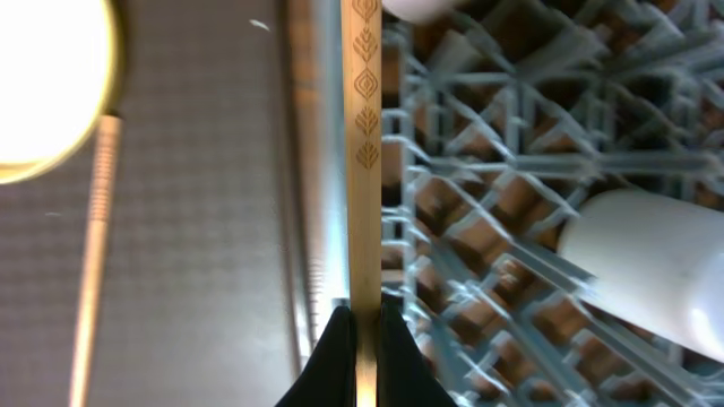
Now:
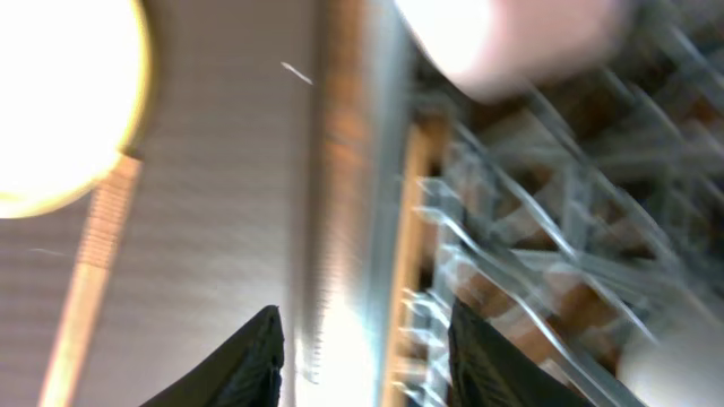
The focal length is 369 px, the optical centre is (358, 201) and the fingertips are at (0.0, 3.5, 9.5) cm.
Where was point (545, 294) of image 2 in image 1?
[497, 197]
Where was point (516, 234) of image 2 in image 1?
[468, 149]
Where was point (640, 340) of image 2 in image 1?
[574, 224]
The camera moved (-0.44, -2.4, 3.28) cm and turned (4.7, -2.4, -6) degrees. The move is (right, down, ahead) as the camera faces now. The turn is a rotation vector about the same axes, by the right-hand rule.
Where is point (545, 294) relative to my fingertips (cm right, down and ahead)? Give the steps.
In image 1: (497, 197)
Lens distortion: small
Corrected for the turn = (497, 197) rotated by (-4.7, 2.4, 6) degrees = (514, 243)
Disparity in y = 243 - 294 = -51 px
Pixels from centre = 243 - 201 = 42 px
Depth = (focal length * move down - pixels from centre * move ahead) / disparity = (369 * (-2.4) - 42 * 3.28) / (-51) = (-885.6 - 137.76) / (-51) = -1023.36 / (-51) = 20.1 cm
Right of the camera ≈ 10.4 cm
Down from the camera ≈ 5.1 cm
From the fingertips = (right, down, depth) - fingertips = (10.4, 5.1, 20.1) - (0.0, 3.5, 9.5) = (10.4, 1.6, 10.6) cm
Would closing now pinch that exact spot? no
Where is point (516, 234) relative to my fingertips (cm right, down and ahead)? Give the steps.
In image 1: (468, 149)
Lens distortion: small
Corrected for the turn = (468, 149) rotated by (-4.7, 2.4, 6) degrees = (488, 192)
Disparity in y = 192 - 234 = -42 px
Pixels from centre = 192 - 201 = -9 px
Depth = (focal length * move down - pixels from centre * move ahead) / disparity = (369 * (-2.4) - (-9) * 3.28) / (-42) = (-885.6 - (-29.52)) / (-42) = -856.08 / (-42) = 20.4 cm
Right of the camera = (x - centre x) * depth / focal length = (516 - 358) * 20.4 / 369 = 8.7 cm
Down from the camera = (y - centre y) * depth / focal length = (234 - 201) * 20.4 / 369 = 1.8 cm
From the fingertips = (right, down, depth) - fingertips = (8.7, 1.8, 20.4) - (0.0, 3.5, 9.5) = (8.7, -1.7, 10.9) cm
Would closing now pinch that exact spot? no
